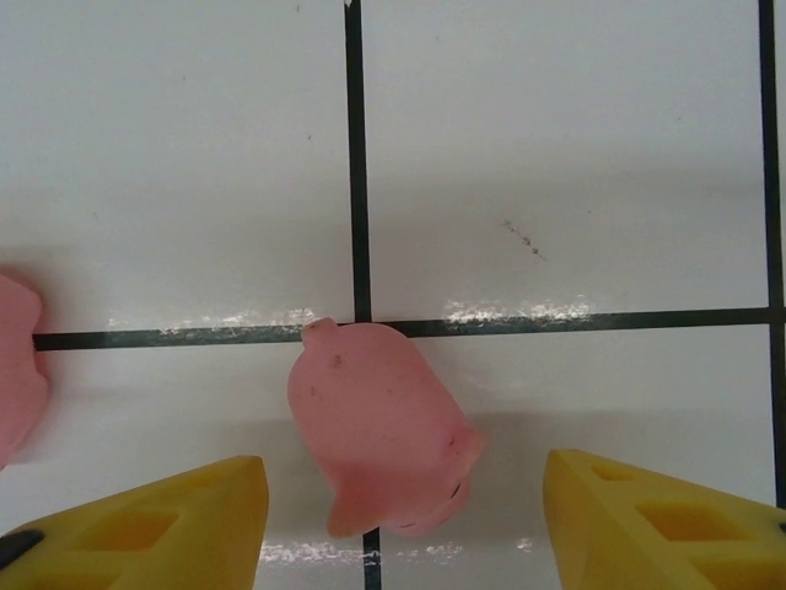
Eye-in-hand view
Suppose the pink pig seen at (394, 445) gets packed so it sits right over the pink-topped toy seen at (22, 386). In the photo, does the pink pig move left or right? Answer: left
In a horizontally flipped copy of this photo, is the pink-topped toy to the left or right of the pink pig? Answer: right
